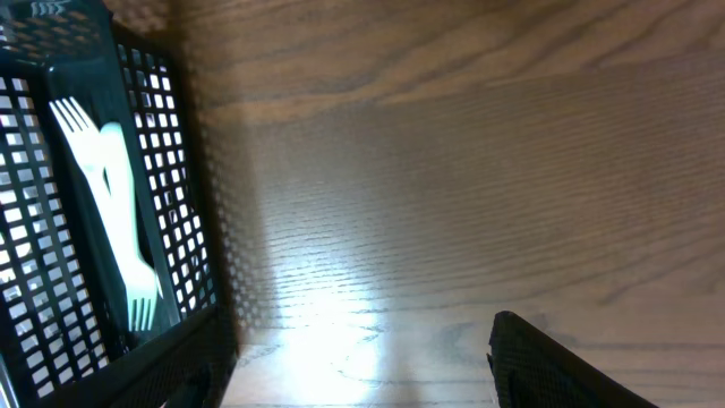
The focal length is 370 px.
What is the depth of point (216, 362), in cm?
8.7
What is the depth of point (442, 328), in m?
0.300
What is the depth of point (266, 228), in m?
0.293
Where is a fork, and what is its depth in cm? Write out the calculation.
Location: (96, 146)
Endpoints: (82, 108), (153, 311)
Span in the image = sqrt((153 - 82)^2 + (311 - 108)^2) = 215 px
Physical span: about 16.5 cm
Depth = focal length * physical span / span in the image = 370 * 16.5 / 215 = 28.4 cm
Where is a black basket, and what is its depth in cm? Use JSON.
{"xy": [74, 57], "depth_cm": 26.1}
